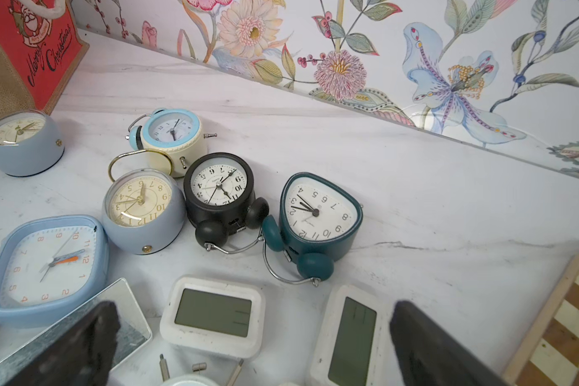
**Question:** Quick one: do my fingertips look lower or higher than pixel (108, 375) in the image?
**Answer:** The fingertips are higher in the image.

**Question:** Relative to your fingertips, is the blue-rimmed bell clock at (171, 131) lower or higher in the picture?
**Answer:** The blue-rimmed bell clock at (171, 131) is higher in the picture.

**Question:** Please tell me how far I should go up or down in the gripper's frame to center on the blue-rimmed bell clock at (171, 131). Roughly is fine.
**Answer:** Move the gripper 5 centimeters down.

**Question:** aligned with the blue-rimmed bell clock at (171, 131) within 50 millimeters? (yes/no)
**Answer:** No

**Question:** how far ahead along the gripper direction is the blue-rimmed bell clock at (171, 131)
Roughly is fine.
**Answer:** 29 centimeters from the fingertips.

